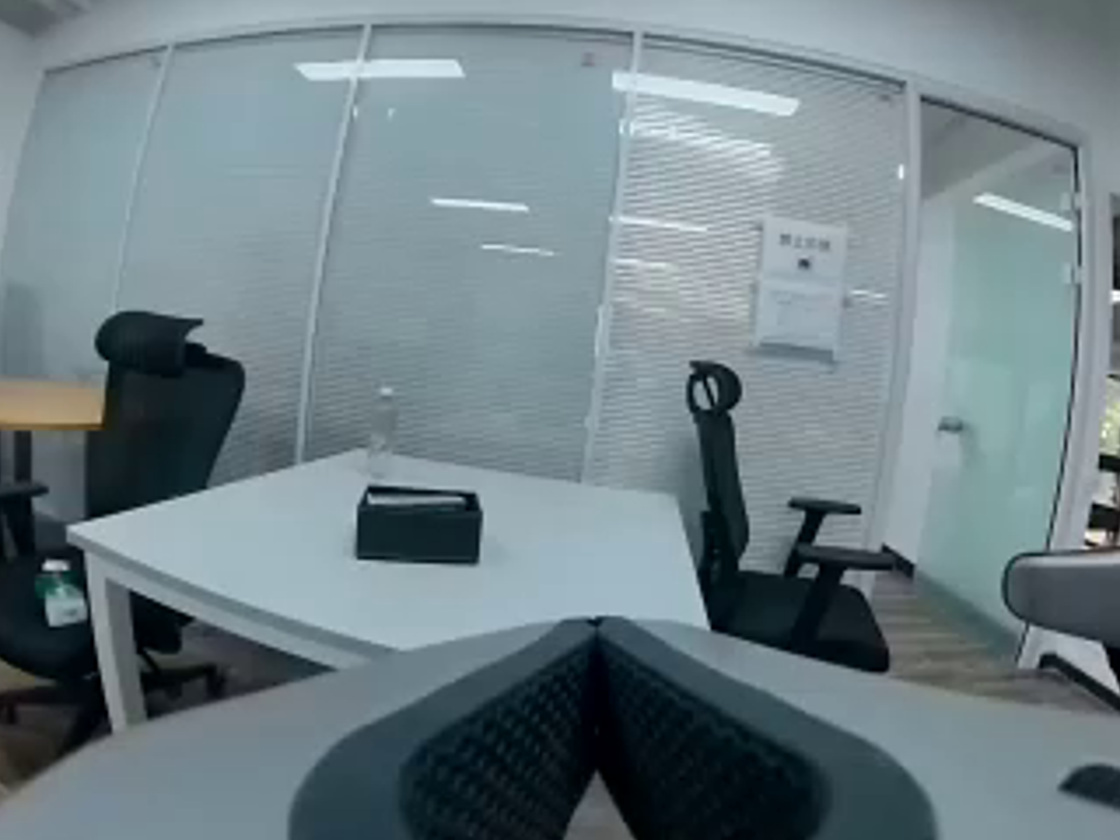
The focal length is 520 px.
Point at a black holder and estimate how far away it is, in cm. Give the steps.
Position in the image: (442, 533)
Edges: (358, 525), (481, 525)
Apparent span = 481 − 358 = 123 px
Real span ≈ 19.6 cm
Depth = focal length × real span ÷ apparent span = 520 × 19.6 ÷ 123 = 82.9 cm
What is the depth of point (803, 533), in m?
1.654
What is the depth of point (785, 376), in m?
1.778
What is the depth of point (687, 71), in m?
1.794
